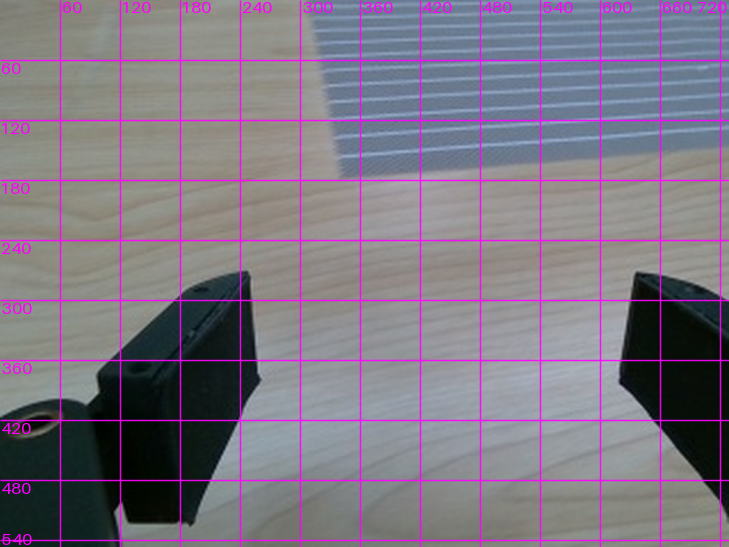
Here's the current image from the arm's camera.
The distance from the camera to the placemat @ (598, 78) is 25.5 cm.
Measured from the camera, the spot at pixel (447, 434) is 14.6 cm away.
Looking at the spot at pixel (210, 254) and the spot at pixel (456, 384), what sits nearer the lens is the spot at pixel (456, 384).
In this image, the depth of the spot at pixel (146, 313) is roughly 16.8 cm.
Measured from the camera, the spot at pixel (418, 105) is 23.5 cm away.
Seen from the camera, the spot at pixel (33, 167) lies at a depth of 20.5 cm.
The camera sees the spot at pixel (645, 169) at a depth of 21.5 cm.
